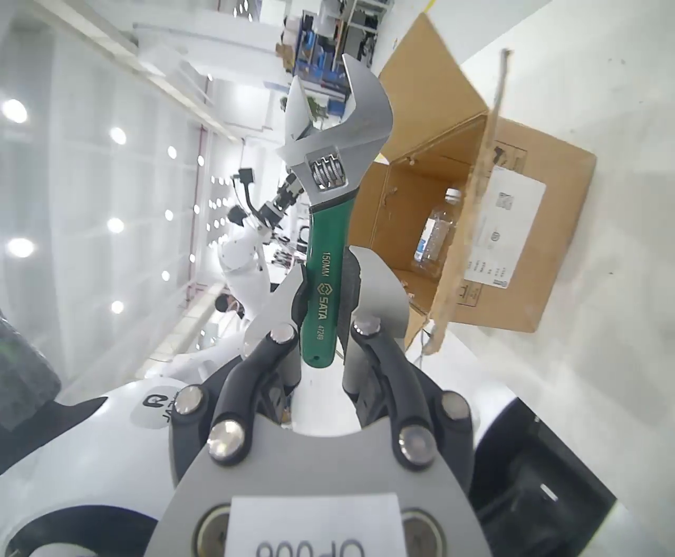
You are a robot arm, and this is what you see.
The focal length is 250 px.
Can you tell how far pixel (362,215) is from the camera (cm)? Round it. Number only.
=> 56
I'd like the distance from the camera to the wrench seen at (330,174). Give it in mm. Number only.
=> 112
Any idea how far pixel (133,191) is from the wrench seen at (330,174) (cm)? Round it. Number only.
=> 616
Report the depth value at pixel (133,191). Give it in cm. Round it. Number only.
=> 477
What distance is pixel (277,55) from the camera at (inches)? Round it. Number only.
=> 170
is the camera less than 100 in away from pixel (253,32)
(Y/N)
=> N
